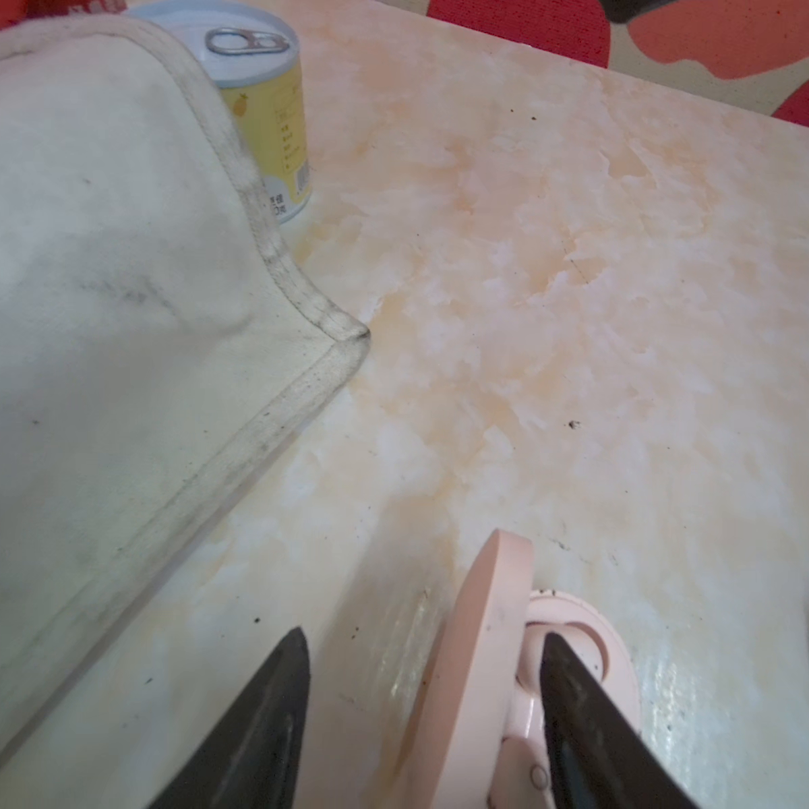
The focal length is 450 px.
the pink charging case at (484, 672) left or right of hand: right
